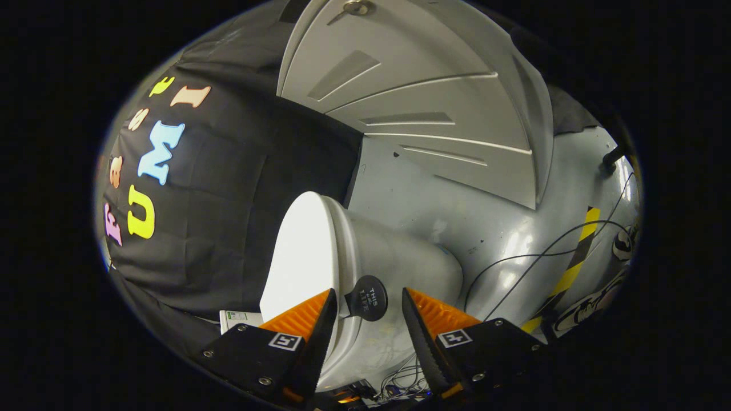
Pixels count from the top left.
Please compare the grey floor at pixel (x=502, y=228) and the grey panelled door at pixel (x=422, y=97) and say which is nearer to the camera.

grey panelled door

What's the depth of the spot at pixel (x=242, y=305) in this frame? Answer in cm.

79.0

Which lies at the greater depth: the spot at pixel (x=469, y=306) or the spot at pixel (x=487, y=158)?

spot at pixel (x=469, y=306)

Check whether the spot at pixel (x=477, y=118) lies at a greater depth than the spot at pixel (x=334, y=105). Yes or no?

No.

Work out whether the spot at pixel (x=308, y=137) or the spot at pixel (x=486, y=165) is the more distant one.

spot at pixel (x=308, y=137)

